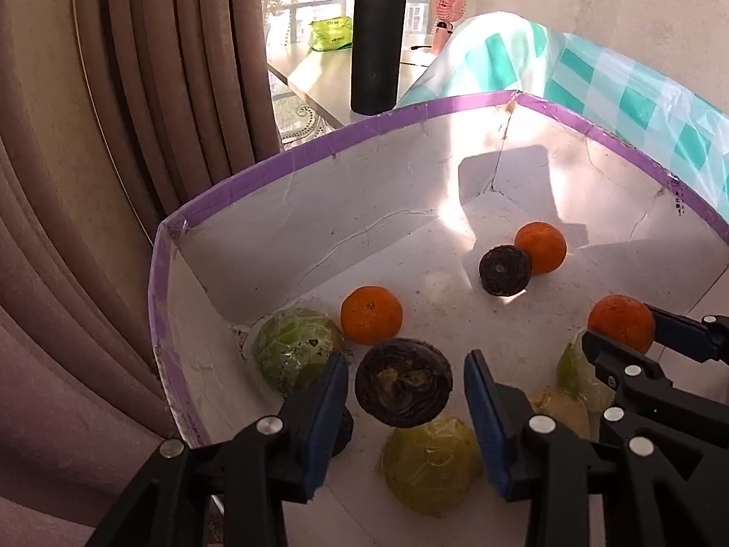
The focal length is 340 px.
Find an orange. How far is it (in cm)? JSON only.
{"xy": [370, 310], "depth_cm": 21.6}
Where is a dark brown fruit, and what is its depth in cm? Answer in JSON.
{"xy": [404, 378], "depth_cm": 10.9}
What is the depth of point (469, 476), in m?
0.158
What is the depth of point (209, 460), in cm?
6.6
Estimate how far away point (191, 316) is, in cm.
14.7
